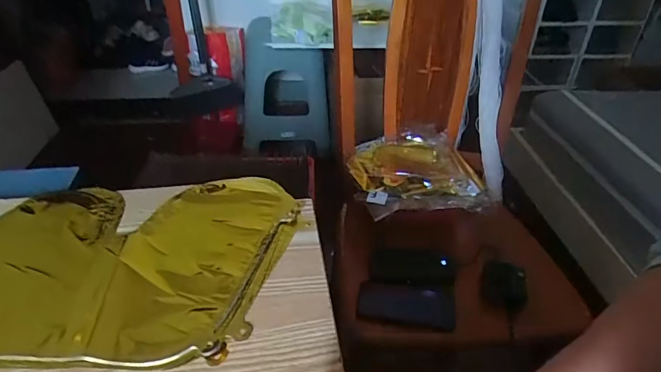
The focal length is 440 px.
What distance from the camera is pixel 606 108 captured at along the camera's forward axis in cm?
161.5

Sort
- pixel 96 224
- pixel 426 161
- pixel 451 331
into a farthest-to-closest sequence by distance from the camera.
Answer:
pixel 426 161
pixel 451 331
pixel 96 224

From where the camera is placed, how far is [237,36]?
185.6 cm

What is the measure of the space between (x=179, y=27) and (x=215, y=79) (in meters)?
0.253

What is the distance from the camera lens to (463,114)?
111.4 centimetres

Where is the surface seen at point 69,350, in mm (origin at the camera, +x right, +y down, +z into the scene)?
(-191, 121, 324)

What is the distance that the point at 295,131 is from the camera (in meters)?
1.980

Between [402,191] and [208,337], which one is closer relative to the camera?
[208,337]

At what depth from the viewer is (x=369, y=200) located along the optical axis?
0.879 m

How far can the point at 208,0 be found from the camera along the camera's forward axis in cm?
234.6

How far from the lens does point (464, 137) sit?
1.135 metres

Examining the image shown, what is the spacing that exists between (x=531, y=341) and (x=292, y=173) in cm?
58.5

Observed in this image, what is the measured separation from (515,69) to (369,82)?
644 millimetres

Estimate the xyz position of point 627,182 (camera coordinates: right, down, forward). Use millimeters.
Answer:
(1076, -13, 1597)

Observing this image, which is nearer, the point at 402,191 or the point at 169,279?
the point at 169,279

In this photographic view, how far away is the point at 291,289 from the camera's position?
374 millimetres

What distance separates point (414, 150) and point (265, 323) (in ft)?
2.326

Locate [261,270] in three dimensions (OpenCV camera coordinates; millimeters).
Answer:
(-60, 74, 389)

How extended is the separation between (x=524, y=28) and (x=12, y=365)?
3.503 ft

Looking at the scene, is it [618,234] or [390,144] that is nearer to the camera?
[390,144]

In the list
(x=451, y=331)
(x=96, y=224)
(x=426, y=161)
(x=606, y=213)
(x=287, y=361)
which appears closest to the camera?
(x=287, y=361)

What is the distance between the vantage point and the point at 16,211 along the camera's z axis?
1.461 feet

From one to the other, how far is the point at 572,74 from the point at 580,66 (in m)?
0.076
